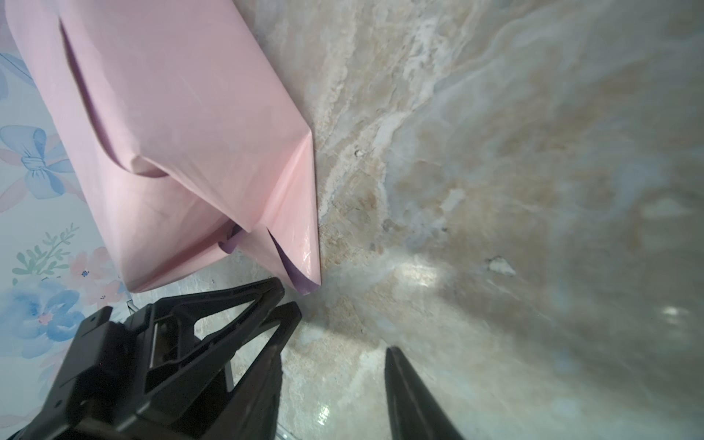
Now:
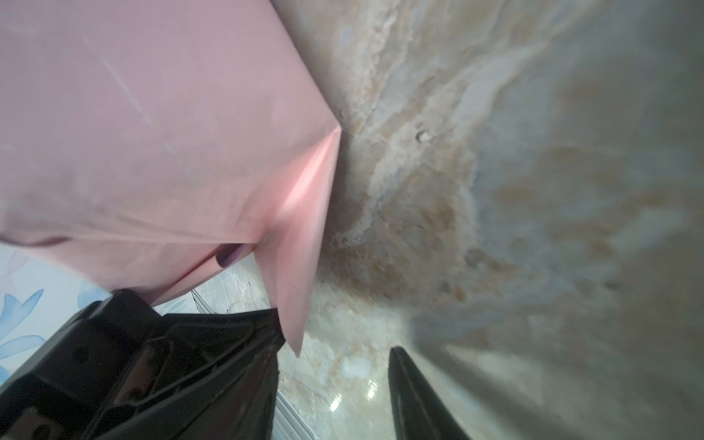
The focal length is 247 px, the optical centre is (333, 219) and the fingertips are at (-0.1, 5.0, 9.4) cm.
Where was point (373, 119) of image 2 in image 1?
[329, 141]
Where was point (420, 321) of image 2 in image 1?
[359, 275]
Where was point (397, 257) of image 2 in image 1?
[344, 232]
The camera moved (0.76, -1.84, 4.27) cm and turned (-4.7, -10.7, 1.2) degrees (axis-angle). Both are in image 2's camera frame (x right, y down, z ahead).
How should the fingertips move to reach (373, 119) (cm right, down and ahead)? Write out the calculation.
Same point in image 1: (329, 141)
Lens distortion: small
With the camera's turn undone = (329, 141) rotated by (4.7, 10.7, -1.2) degrees = (374, 116)
Disparity in y = 116 − 119 = -3 px, too small to triangulate
Estimated depth ≈ 8.1 cm
Right of the camera ≈ 1.3 cm
Down from the camera ≈ -3.1 cm
From the fingertips = (right, down, depth) − fingertips = (1.3, -3.1, 8.1) − (-0.1, 5.0, 9.4) = (1.4, -8.1, -1.3) cm
Between the fingers? no
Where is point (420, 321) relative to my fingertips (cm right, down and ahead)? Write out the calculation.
Same point in image 1: (359, 275)
Lens distortion: small
With the camera's turn undone = (359, 275) rotated by (4.7, 10.7, -1.2) degrees = (407, 255)
Disparity in y = 255 − 321 = -66 px
Pixels from centre = 255 − 219 = 36 px
Depth = (focal length × move down − pixels from centre × move ahead) / disparity = (247 × (-1.84) − 36 × 4.27) / (-66) = (-454.48 − 153.72) / (-66) = -608.2 / (-66) = 9.2 cm
Right of the camera ≈ 3.3 cm
Down from the camera ≈ 3.5 cm
From the fingertips = (right, down, depth) − fingertips = (3.3, 3.5, 9.2) − (-0.1, 5.0, 9.4) = (3.4, -1.5, -0.2) cm
Between the fingers? maybe
